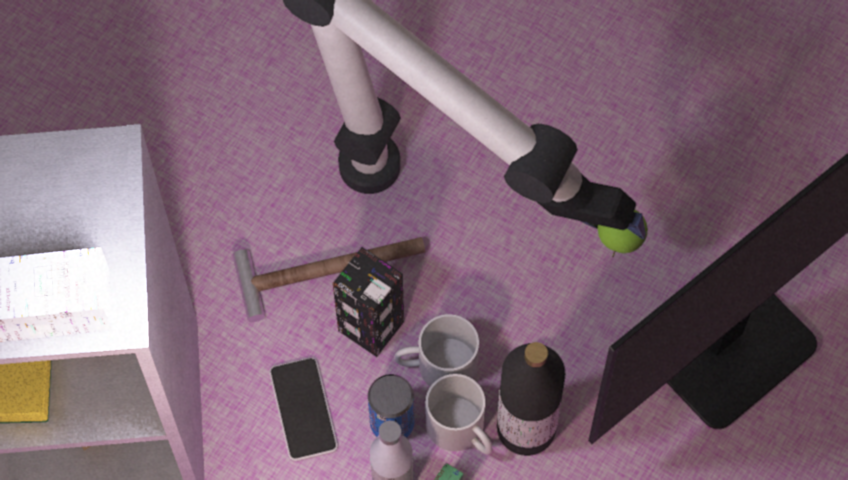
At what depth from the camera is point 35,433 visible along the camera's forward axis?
2.636 metres

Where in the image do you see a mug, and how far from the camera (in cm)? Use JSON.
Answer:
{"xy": [444, 349], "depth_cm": 303.5}

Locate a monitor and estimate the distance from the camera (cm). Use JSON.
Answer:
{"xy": [726, 319], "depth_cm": 281.9}

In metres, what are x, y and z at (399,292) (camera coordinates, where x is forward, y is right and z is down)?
(2.930, -0.035, 0.076)

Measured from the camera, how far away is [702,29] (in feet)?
10.698

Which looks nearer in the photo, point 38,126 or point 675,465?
point 675,465

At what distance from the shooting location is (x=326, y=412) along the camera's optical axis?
9.815 feet

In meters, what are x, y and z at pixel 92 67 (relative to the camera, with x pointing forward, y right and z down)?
(3.237, -0.529, -0.275)

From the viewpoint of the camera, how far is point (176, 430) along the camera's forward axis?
103.11 inches

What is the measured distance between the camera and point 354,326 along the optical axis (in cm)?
297.9

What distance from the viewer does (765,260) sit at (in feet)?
8.876

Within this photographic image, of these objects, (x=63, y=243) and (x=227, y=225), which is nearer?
(x=63, y=243)

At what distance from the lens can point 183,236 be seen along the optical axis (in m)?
3.116

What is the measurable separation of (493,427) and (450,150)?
1.507ft

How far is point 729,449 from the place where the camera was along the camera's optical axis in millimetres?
2975

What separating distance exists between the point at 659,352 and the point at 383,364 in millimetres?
513

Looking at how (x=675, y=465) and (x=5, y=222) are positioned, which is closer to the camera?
(x=5, y=222)

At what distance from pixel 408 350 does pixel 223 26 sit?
666mm

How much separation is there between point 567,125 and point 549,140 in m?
0.487
